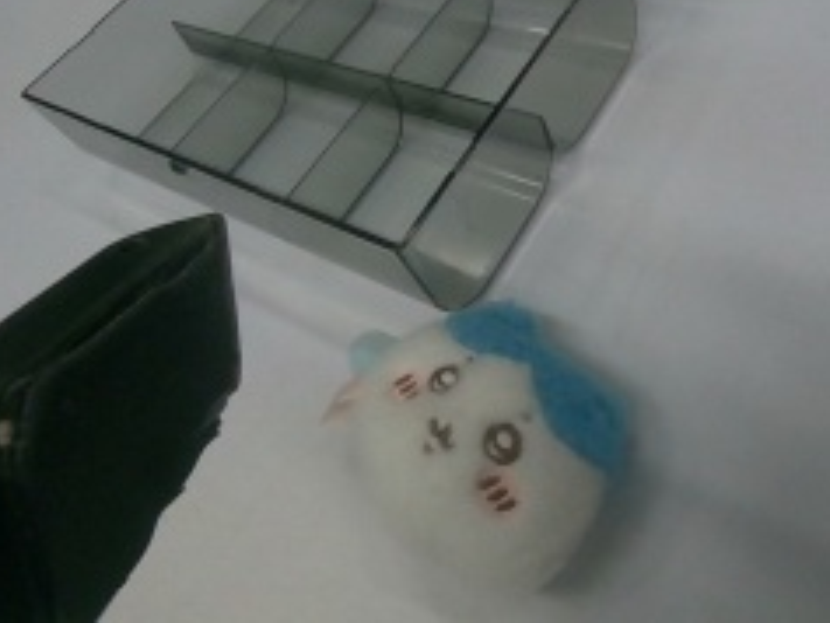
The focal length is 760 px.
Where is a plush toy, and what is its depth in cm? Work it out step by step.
Position in the image: (485, 425)
Edges: (392, 520), (558, 354)
Apparent size = sqrt((558 - 392)^2 + (520 - 354)^2) = 235 px
Actual size: about 5.0 cm
Distance from the camera = focal length * actual size / apparent size = 760 * 5.0 / 235 = 16.2 cm
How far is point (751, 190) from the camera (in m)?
0.22
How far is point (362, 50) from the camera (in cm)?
30.3
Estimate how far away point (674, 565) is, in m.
0.17
